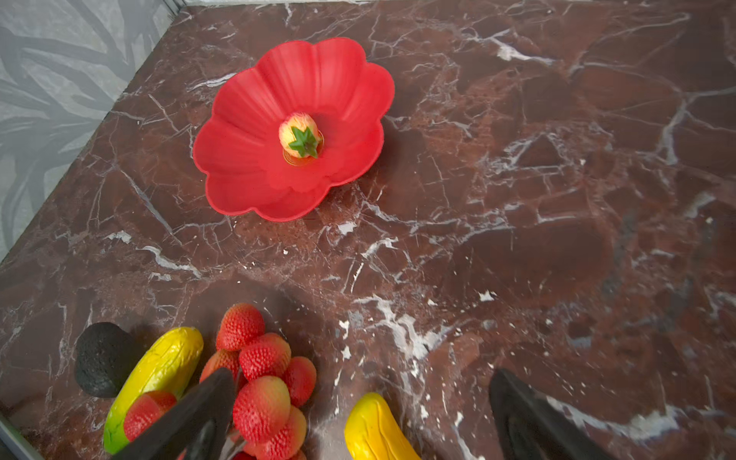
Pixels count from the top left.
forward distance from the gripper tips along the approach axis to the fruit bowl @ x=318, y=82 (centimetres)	35
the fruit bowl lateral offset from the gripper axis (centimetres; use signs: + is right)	-5
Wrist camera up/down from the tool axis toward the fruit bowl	up
